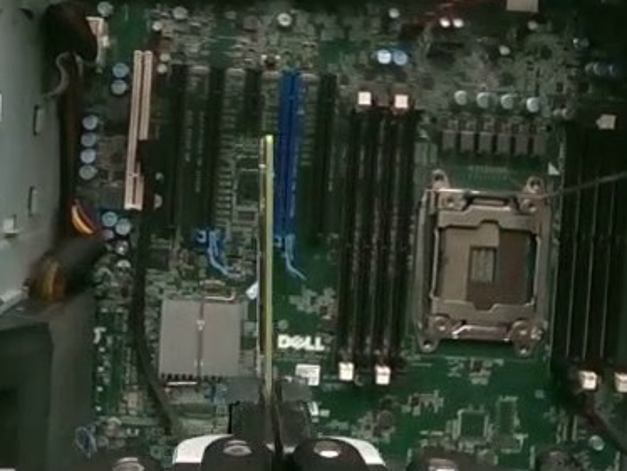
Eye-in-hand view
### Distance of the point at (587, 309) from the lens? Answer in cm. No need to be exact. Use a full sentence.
From the viewpoint of this photo, the point at (587, 309) is 40 centimetres away.

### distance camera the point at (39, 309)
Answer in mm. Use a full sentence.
The camera sees the point at (39, 309) at a depth of 265 millimetres.

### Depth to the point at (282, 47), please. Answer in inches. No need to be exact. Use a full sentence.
From where the picture was taken, the point at (282, 47) is about 14 inches away.

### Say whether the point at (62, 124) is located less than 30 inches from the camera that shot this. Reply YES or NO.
YES

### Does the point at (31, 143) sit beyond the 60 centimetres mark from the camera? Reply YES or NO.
NO

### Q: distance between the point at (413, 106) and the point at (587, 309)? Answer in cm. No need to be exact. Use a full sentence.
The segment joining the point at (413, 106) and the point at (587, 309) has a length of 16 centimetres.

